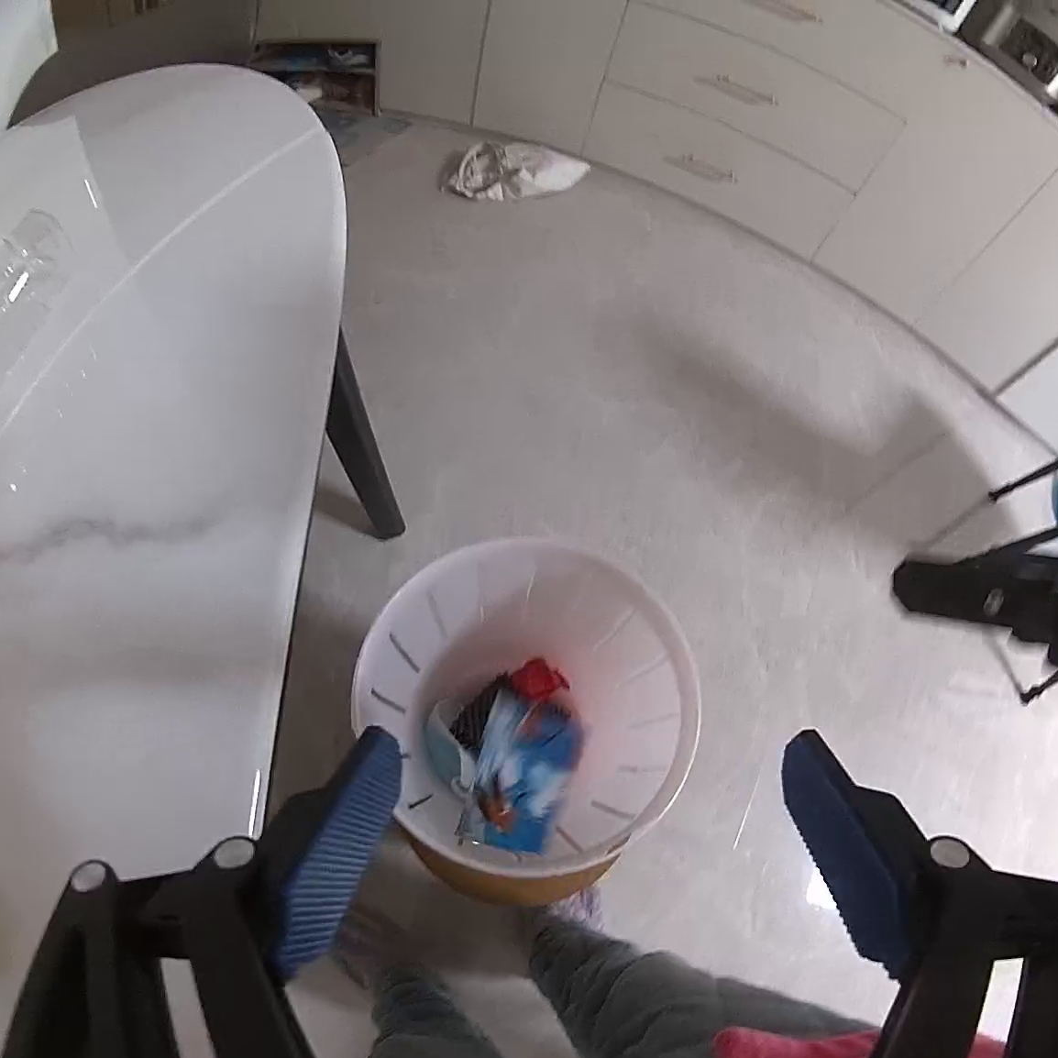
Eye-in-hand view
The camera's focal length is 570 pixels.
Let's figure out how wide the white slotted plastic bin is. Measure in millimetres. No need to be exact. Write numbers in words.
Two hundred fifty-nine millimetres.
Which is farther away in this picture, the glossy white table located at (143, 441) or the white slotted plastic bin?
The white slotted plastic bin.
